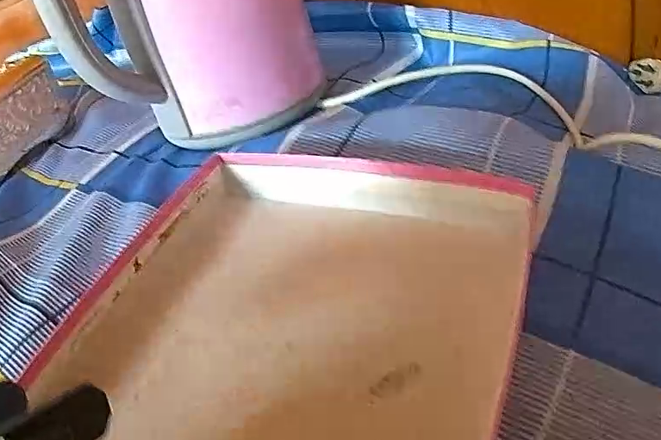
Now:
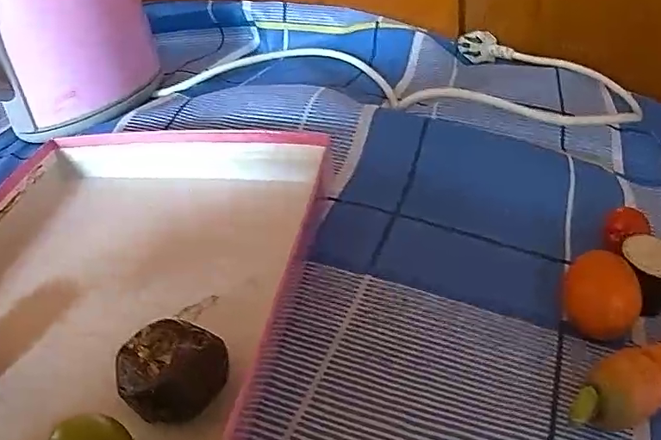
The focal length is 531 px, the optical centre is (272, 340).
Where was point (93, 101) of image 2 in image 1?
[255, 110]
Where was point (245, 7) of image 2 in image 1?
[408, 12]
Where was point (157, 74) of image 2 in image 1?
[321, 83]
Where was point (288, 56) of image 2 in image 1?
[456, 72]
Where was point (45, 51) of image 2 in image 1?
[201, 53]
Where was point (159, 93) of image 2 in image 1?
[324, 104]
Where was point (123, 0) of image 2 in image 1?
[283, 1]
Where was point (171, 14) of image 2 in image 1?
[327, 13]
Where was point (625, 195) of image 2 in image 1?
out of view
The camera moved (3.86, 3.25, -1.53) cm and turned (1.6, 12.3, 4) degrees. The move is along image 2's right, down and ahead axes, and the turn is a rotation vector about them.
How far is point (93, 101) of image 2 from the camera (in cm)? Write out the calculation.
Same point in image 1: (255, 110)
Lens distortion: too large to triangulate
Depth by eye ≈ 35.9 cm
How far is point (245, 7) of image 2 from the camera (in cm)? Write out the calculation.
Same point in image 1: (408, 12)
Lens distortion: too large to triangulate
Depth by eye ≈ 43.4 cm
